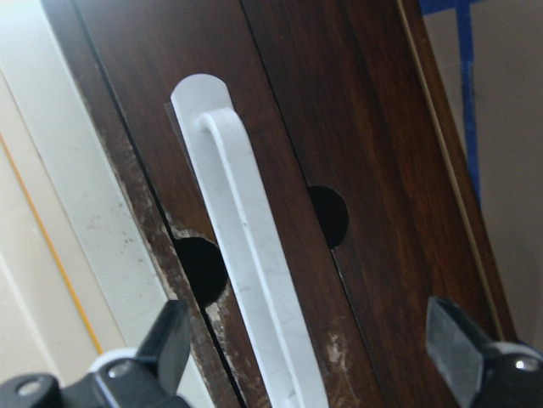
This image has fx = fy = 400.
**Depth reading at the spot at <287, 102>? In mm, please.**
The camera is 222 mm from the spot at <287, 102>.

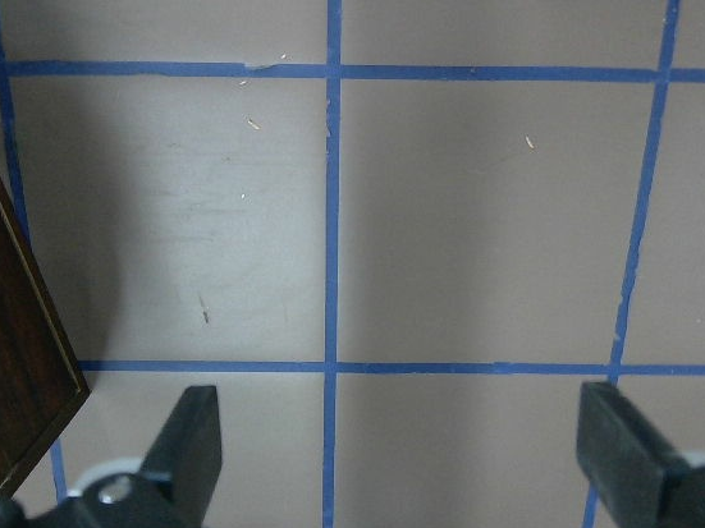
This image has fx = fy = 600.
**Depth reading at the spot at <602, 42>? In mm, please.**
The camera is 420 mm from the spot at <602, 42>.

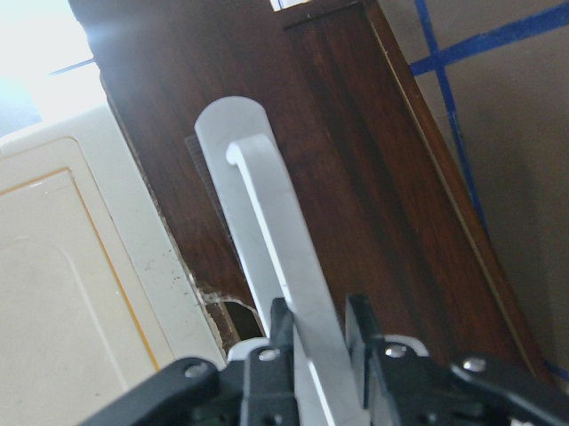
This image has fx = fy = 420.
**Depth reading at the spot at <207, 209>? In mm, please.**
The camera is 170 mm from the spot at <207, 209>.

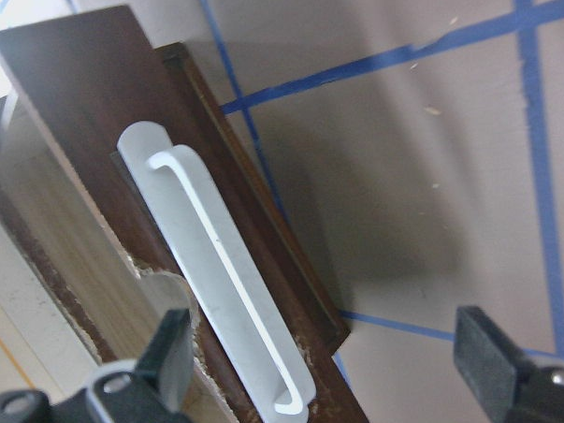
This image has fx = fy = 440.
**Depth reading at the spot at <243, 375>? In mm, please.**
The camera is 242 mm from the spot at <243, 375>.

